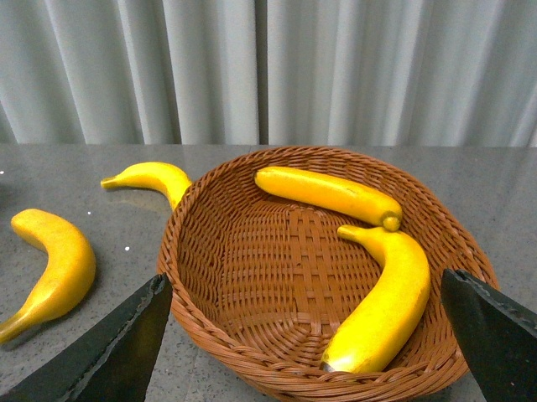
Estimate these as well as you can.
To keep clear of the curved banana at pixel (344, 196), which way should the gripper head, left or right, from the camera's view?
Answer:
Left
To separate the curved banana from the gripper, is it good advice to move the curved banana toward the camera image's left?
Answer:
No
